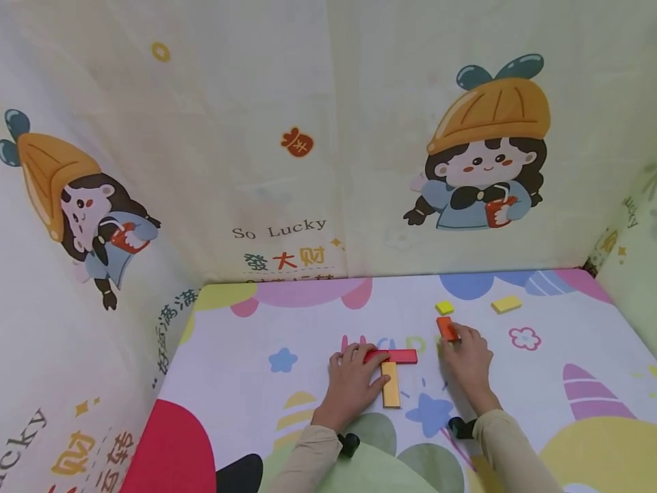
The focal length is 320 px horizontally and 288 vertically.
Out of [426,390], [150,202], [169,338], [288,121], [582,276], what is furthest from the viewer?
[169,338]

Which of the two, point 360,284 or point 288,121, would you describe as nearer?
point 288,121

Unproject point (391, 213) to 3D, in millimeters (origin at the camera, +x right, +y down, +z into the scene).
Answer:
(139, -82, 693)

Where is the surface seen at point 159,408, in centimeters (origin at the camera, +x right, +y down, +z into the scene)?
(-33.0, 35.4, 63.3)

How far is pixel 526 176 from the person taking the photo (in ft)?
2.031

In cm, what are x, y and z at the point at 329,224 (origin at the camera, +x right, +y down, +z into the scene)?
(0.4, -5.5, 72.2)

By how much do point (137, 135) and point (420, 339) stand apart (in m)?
0.695

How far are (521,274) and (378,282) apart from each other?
36.4cm

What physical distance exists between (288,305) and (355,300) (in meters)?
0.166

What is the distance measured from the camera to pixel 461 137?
565 millimetres

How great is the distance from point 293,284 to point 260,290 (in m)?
0.088

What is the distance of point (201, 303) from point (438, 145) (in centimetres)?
68.4

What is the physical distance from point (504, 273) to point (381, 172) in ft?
1.481

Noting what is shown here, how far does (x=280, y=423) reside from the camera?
58.6cm

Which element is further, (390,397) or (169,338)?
(169,338)

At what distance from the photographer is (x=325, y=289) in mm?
815

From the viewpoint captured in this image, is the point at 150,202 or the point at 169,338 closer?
the point at 150,202

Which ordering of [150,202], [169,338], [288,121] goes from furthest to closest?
[169,338], [150,202], [288,121]

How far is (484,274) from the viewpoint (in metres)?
0.802

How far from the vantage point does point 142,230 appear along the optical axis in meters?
0.743

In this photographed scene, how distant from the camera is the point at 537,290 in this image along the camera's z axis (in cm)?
73.8

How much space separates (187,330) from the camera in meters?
0.768

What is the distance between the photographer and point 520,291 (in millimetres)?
736
